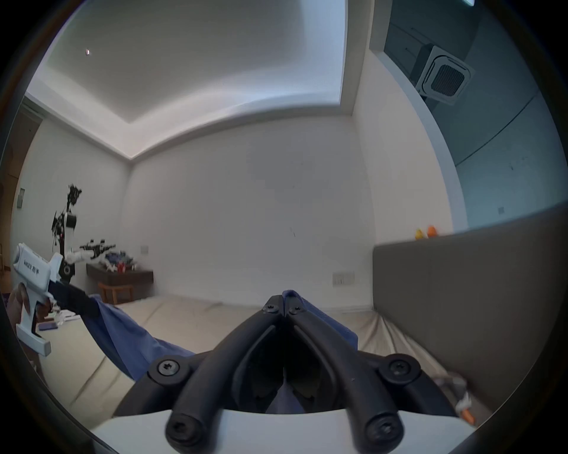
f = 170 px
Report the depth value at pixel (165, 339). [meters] 0.62 metres.
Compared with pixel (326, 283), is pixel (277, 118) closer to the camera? no
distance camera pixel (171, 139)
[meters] Its depth is about 1.65 metres.
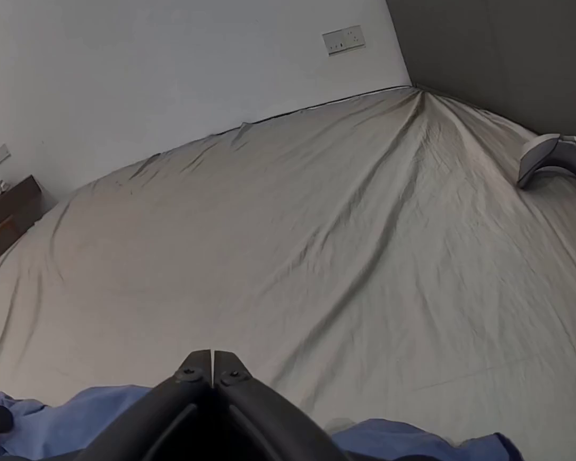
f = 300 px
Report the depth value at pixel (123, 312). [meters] 0.44 metres.
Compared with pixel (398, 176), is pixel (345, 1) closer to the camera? no
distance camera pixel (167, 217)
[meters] Its depth is about 0.72 metres.
